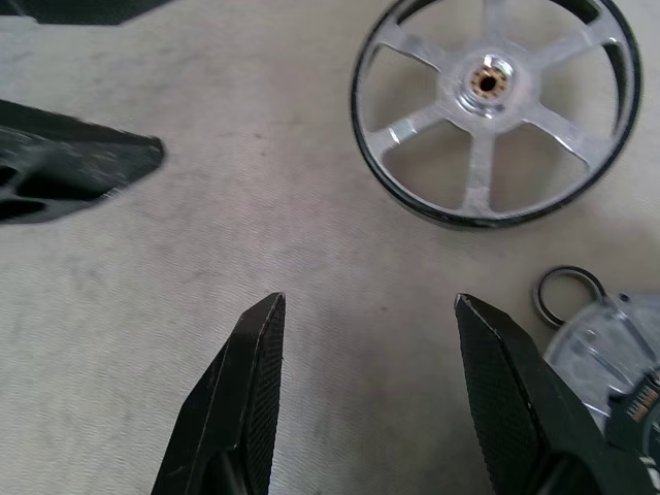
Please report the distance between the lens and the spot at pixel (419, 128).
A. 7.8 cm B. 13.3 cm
B
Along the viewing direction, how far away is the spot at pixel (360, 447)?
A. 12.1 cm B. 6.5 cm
A
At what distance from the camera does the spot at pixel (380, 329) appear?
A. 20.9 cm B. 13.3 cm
B
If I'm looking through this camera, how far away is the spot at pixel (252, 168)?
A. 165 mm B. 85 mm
A
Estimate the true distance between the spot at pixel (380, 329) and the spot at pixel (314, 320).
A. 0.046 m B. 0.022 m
B
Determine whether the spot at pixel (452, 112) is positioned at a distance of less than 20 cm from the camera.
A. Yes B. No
A
